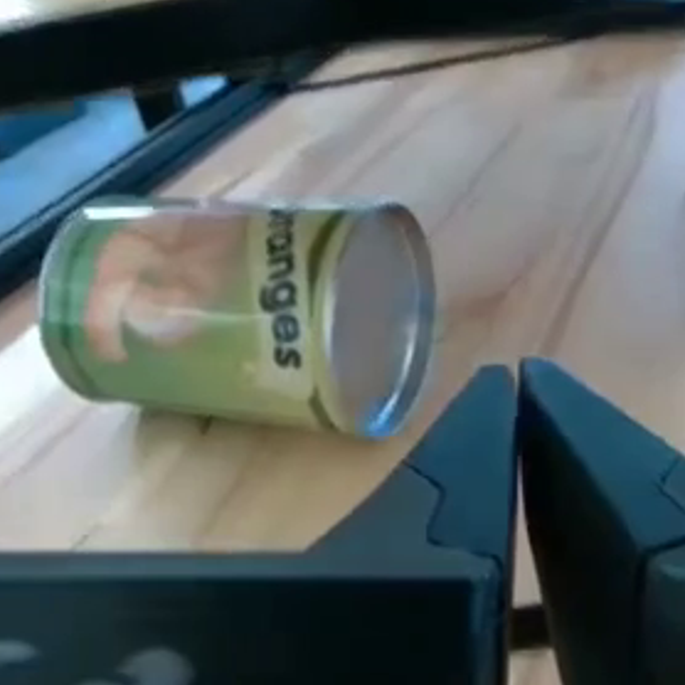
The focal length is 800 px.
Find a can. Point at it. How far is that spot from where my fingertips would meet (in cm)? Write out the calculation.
Where the fingertips would meet: pixel (510, 397), depth: about 11.0 cm
Can: pixel (240, 311), depth: about 20.8 cm
Ahead = object depth - fingertip depth = 20.8 - 11.0 = 9.8 cm
Right of the fingertips: about -6.1 cm
Down from the fingertips: about -0.5 cm
Distance = sqrt(ahead^2 + right^2 + down^2) = sqrt(9.8^2 + (-6.1)^2 + (-0.5)^2) = 11.6 cm
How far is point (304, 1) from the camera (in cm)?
10.2
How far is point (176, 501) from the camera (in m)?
0.230
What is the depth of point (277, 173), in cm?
41.6
